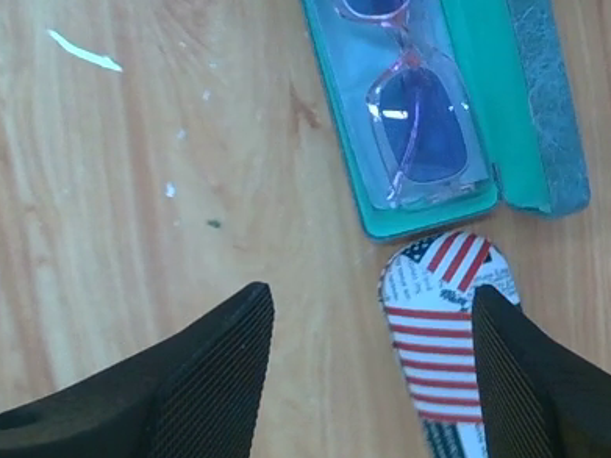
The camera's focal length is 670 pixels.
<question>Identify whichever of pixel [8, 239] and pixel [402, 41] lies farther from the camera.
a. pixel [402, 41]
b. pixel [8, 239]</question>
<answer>b</answer>
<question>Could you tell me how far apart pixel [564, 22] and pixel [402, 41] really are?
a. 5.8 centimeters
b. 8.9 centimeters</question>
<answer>b</answer>
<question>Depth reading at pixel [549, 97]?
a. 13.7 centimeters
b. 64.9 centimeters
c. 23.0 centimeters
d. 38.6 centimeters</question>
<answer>c</answer>
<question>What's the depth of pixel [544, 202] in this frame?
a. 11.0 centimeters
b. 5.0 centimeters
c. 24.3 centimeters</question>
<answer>c</answer>
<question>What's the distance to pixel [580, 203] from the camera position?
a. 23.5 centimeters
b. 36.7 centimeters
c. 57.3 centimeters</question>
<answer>a</answer>
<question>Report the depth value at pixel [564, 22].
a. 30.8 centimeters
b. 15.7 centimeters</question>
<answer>a</answer>
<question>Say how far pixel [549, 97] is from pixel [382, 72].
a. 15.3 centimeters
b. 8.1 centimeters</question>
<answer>b</answer>
